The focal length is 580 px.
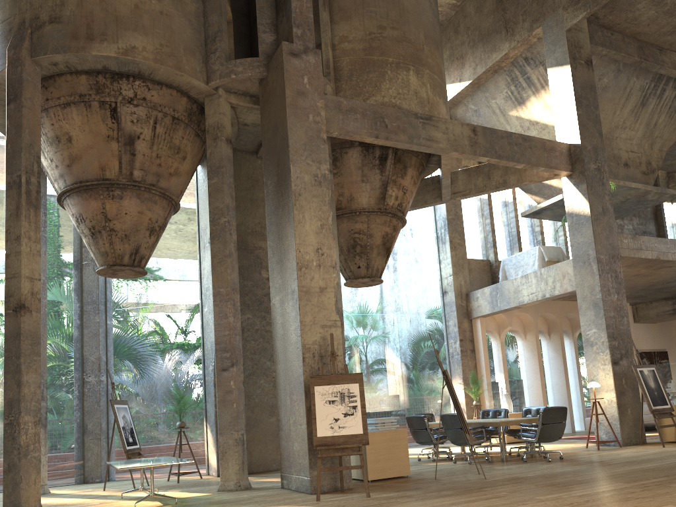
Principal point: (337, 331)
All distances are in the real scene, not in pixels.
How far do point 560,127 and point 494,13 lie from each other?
13.3 ft

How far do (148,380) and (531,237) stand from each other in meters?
37.1

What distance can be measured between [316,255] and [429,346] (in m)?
49.9

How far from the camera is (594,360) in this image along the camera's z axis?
38.7 feet

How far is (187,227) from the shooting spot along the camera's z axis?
1958 inches

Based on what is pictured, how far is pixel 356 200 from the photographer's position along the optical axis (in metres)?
11.2

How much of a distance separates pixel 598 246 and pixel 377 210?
4588 millimetres

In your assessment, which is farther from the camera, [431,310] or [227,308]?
[431,310]

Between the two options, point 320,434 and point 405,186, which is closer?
point 320,434

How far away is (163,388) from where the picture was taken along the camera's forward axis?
42.1 metres

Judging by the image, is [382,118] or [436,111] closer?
[382,118]

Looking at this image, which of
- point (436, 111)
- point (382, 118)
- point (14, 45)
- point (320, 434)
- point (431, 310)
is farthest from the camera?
point (431, 310)

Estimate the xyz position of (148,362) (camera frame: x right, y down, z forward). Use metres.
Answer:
(-13.35, 2.17, 40.95)

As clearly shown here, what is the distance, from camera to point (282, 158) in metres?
8.51

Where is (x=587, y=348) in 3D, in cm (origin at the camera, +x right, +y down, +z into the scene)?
(514, 33, 1193)

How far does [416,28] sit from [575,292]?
21.2ft

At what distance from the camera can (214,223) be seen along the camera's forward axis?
30.4 ft

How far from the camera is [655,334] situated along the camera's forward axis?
19459 mm

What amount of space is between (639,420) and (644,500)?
6.70 m

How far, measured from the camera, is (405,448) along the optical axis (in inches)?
346

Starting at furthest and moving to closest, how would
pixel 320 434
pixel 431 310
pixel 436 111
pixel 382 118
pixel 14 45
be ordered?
1. pixel 431 310
2. pixel 436 111
3. pixel 382 118
4. pixel 14 45
5. pixel 320 434

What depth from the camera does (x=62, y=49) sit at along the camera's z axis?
8.23 m

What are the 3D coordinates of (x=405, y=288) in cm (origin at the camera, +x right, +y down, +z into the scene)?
(661, -425, 5721)
